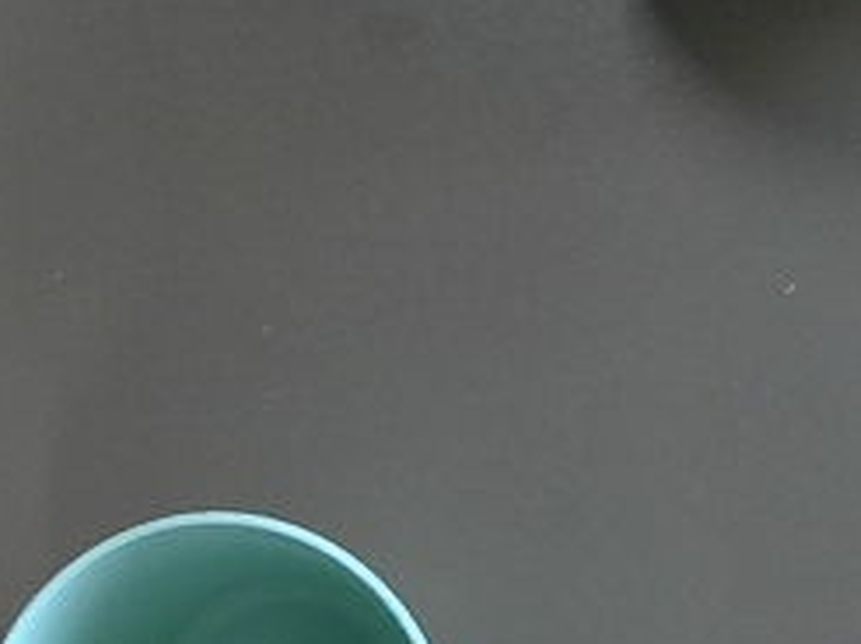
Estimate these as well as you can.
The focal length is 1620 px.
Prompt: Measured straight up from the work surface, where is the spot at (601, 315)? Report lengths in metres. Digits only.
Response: 0.000

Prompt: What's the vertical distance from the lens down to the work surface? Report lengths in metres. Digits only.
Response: 0.338

